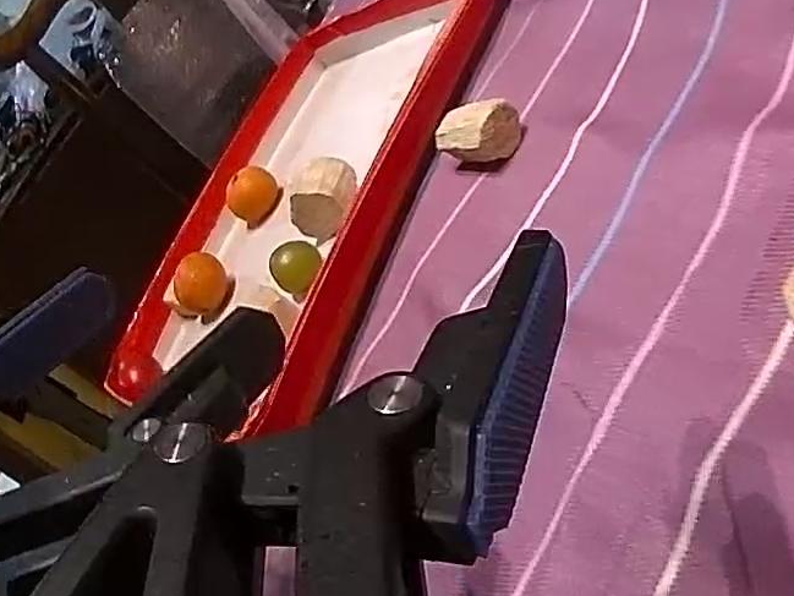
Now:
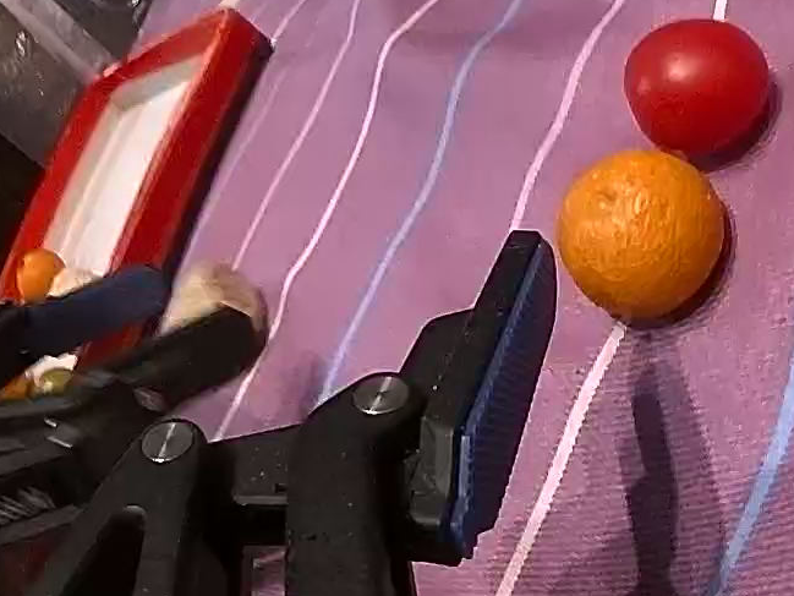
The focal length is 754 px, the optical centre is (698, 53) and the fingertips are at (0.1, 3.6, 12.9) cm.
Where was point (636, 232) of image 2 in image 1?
out of view
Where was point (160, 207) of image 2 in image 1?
[426, 105]
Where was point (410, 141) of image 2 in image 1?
[684, 28]
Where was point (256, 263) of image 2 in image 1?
[538, 128]
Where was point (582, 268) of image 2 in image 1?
out of view
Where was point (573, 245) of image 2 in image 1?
out of view
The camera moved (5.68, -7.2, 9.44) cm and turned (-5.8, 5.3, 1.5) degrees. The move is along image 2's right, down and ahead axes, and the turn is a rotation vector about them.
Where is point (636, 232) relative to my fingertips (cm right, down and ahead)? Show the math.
In image 1: out of view, so can't triangulate
Depth by eye ≈ 14.1 cm
Right of the camera = (x - centre x) × depth / focal length = (636 - 698) × 14.1 / 754 = -1.2 cm
Down from the camera = (y - centre y) × depth / focal length = (232 - 53) × 14.1 / 754 = 3.3 cm
From the fingertips = (right, down, depth) - fingertips = (-1.2, 3.3, 14.1) - (0.1, 3.6, 12.9) = (-1.3, -0.3, 1.2) cm
If I closed now, would that point be between the fingertips? maybe
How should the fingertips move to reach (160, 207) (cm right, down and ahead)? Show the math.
In image 1: (426, 105)
Lens distortion: too large to triangulate
Depth by eye ≈ 24.7 cm
Right of the camera ≈ -22.1 cm
Down from the camera ≈ 6.3 cm
From the fingertips = (right, down, depth) - fingertips = (-22.1, 6.3, 24.7) - (0.1, 3.6, 12.9) = (-22.2, 2.7, 11.8) cm
If I closed now, would that point be between the fingertips? no
